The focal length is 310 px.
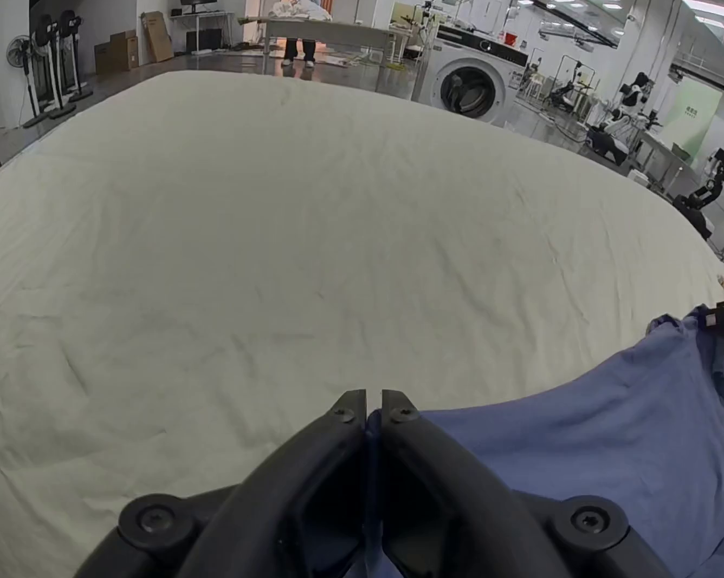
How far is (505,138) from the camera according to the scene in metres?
0.666

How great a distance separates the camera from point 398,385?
0.694ft

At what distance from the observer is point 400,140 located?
49.9 cm

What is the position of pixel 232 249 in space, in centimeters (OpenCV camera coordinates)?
(-11.9, -3.4, 26.4)

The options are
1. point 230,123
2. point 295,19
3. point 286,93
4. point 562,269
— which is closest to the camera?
point 562,269

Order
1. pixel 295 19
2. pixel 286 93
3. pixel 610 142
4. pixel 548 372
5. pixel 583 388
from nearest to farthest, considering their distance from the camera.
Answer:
pixel 583 388, pixel 548 372, pixel 286 93, pixel 295 19, pixel 610 142

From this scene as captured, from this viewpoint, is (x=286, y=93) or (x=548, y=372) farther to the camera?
(x=286, y=93)

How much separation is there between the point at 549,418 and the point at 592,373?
69mm

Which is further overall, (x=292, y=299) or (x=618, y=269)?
(x=618, y=269)

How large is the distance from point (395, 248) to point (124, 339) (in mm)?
256

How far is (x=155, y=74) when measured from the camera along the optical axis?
106.93 inches

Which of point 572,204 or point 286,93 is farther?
point 286,93

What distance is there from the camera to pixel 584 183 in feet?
1.898

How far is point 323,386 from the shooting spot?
20.2 centimetres

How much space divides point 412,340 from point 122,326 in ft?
0.754

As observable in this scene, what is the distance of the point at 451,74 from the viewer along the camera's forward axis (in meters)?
1.480

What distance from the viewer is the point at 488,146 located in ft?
1.912

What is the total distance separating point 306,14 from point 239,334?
205.0cm

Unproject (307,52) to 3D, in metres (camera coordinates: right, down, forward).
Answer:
(-0.788, -3.222, 3.323)

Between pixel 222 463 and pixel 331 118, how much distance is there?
22.29 inches

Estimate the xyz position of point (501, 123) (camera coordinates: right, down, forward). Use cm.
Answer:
(88.7, -104.6, 162.8)

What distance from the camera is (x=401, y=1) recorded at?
4.787 meters

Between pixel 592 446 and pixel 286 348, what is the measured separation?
0.707 feet
